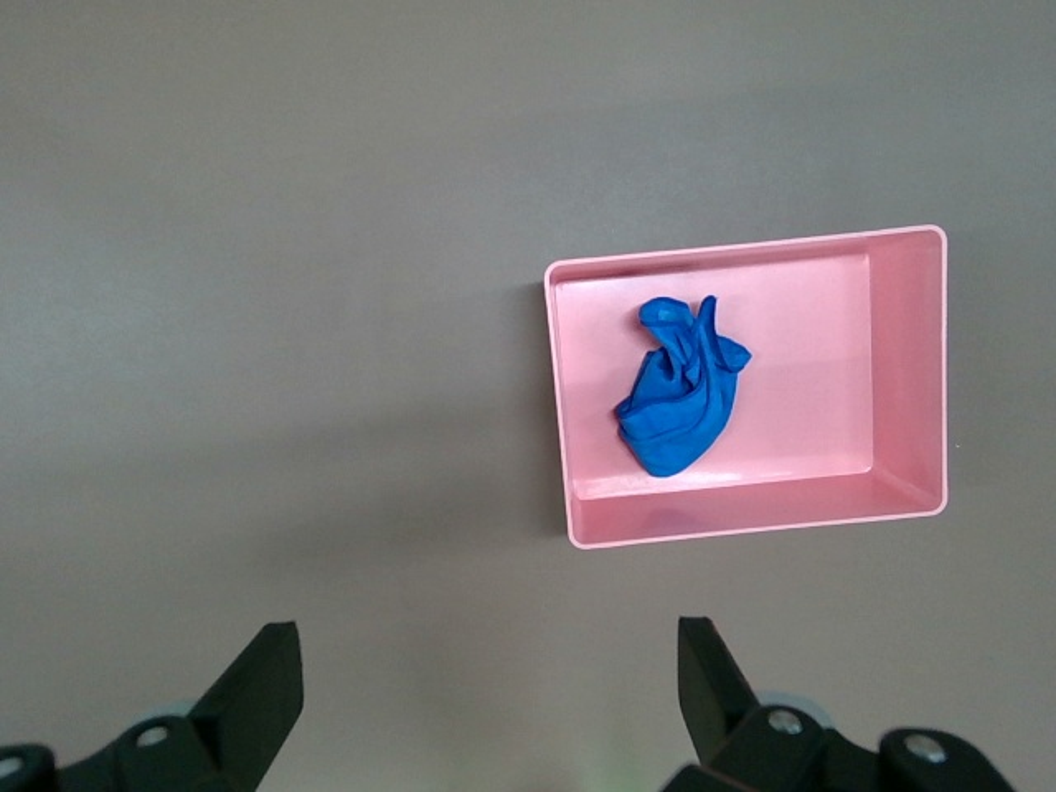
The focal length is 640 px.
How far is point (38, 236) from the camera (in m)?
0.60
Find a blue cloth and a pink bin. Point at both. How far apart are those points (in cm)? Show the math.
Blue cloth: pixel (677, 411), depth ≈ 58.8 cm
Pink bin: pixel (834, 438), depth ≈ 62.4 cm
Gap in the image plane ≈ 16.5 cm
Depth gap = 62.4 − 58.8 = 3.6 cm
Total distance = √(gap in the image plane² + depth gap²) = √(16.5² + 3.6²) = 16.9 cm
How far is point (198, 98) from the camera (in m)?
0.58
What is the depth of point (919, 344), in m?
0.54
